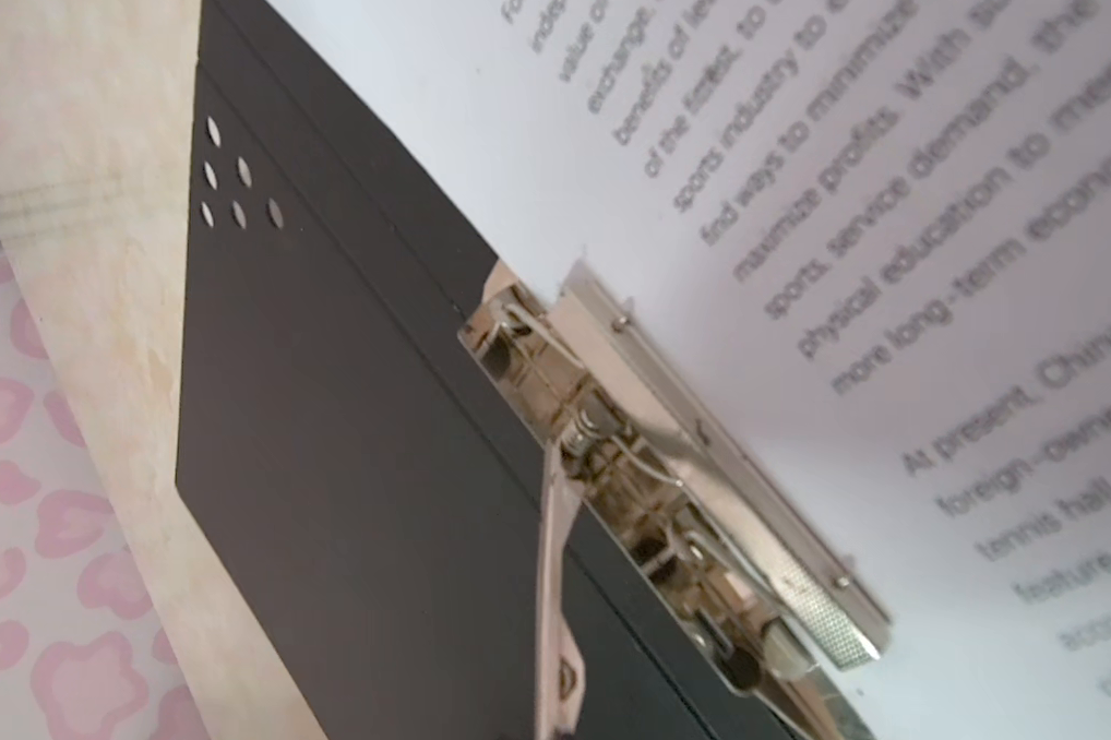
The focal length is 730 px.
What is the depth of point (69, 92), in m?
0.343
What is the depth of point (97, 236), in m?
0.379
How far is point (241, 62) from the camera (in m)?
0.201
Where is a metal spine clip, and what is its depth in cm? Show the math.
Location: (728, 555)
Edges: (491, 281), (834, 681)
Span in pixels = √((834 - 491)² + (681 - 281)²) = 527 px
Real span ≈ 9.4 cm
Depth = focal length × real span / span in pixels = 730 × 9.4 / 527 = 13.0 cm
